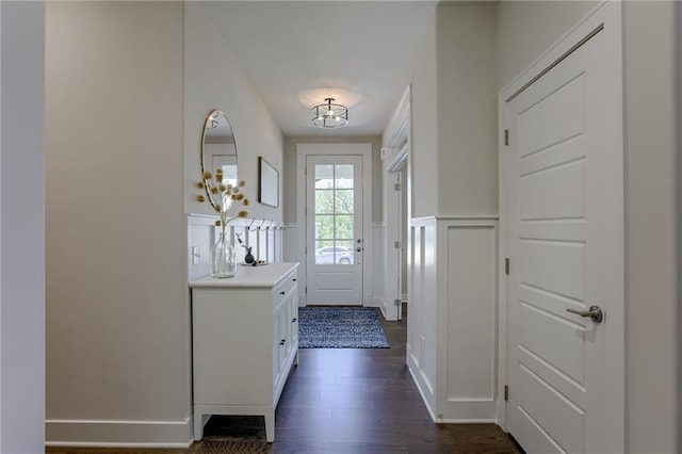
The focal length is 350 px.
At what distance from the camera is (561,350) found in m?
1.55

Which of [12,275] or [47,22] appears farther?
[47,22]

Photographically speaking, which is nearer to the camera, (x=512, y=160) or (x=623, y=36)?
(x=623, y=36)

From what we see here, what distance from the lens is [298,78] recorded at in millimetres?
3131

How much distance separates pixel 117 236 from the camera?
6.28 ft

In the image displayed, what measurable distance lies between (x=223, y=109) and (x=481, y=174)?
183 centimetres

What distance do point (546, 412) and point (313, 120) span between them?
11.6 ft

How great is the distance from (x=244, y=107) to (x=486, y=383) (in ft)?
9.18

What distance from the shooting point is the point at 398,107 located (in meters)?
3.71

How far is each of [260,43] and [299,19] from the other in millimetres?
423

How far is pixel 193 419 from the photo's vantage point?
1962 millimetres

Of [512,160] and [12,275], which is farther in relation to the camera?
[512,160]

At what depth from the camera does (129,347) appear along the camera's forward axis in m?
1.92

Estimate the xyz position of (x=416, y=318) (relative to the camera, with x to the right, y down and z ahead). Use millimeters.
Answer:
(594, 721, 2762)

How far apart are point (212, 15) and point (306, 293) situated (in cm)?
386

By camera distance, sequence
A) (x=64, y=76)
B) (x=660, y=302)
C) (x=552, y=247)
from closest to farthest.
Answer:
1. (x=660, y=302)
2. (x=552, y=247)
3. (x=64, y=76)

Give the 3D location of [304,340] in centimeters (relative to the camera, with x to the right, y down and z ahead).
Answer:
(-38, 118, 364)

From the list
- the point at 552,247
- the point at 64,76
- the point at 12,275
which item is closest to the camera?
the point at 12,275

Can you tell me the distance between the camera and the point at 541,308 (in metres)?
1.69

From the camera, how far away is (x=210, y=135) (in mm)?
2289

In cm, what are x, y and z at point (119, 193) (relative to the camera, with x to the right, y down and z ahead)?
(-121, -18, 191)

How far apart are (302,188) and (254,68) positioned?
7.89ft

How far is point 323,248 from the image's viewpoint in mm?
5273
